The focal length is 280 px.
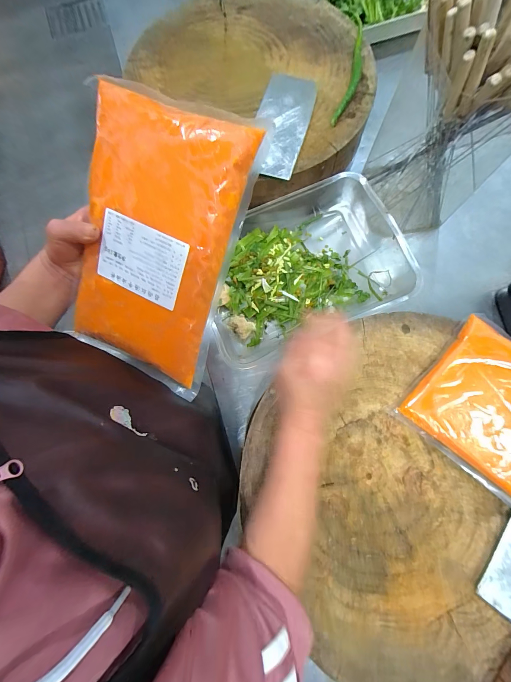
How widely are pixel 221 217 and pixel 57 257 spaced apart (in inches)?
8.01

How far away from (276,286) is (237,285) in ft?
0.23

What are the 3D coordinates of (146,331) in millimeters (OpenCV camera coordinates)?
(-120, -11, 312)

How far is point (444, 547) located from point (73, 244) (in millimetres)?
556

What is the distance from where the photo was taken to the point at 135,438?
226 mm

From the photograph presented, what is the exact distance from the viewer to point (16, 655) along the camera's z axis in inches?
4.38

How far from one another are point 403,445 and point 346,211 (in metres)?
0.43

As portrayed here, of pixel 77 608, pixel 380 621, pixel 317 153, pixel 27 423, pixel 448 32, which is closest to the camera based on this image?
pixel 77 608

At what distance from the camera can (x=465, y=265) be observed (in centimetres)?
53.2

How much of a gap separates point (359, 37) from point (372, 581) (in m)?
0.85

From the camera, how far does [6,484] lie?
0.14 metres

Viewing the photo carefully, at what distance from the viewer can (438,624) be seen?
1.079 feet

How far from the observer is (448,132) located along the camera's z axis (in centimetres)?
40.1

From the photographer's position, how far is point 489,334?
37.5 cm

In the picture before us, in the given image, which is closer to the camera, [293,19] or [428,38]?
[428,38]

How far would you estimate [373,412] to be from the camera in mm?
385

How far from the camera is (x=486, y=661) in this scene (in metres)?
0.32

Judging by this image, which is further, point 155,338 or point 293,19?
point 293,19

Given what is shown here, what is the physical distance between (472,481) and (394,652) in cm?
21.5

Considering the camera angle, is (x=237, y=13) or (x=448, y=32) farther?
(x=237, y=13)

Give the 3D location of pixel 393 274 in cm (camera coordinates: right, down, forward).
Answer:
(24.1, -11.6, 49.8)

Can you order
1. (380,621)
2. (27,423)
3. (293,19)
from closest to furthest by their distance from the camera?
1. (27,423)
2. (380,621)
3. (293,19)

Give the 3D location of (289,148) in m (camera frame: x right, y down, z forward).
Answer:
(0.056, -0.317, 0.471)
